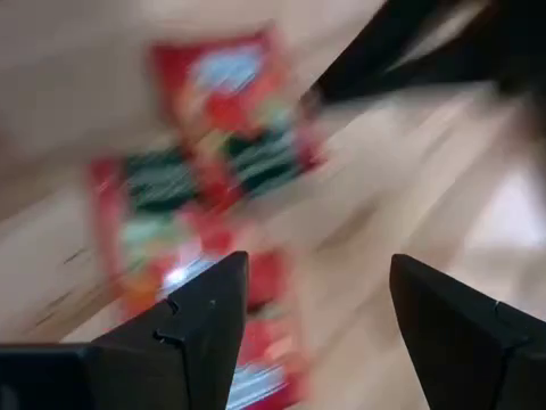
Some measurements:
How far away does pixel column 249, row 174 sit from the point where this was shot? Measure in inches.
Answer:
6.8 inches.
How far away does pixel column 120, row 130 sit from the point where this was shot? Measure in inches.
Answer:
5.9 inches.
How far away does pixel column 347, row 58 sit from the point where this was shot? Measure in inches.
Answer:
5.5 inches.
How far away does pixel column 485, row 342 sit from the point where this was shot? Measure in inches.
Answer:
2.5 inches.
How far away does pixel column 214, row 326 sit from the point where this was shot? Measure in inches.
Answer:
2.8 inches.
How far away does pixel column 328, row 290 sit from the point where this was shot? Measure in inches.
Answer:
7.9 inches.
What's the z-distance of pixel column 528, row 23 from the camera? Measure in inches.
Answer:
4.6 inches.
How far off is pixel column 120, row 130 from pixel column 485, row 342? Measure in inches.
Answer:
5.6 inches.
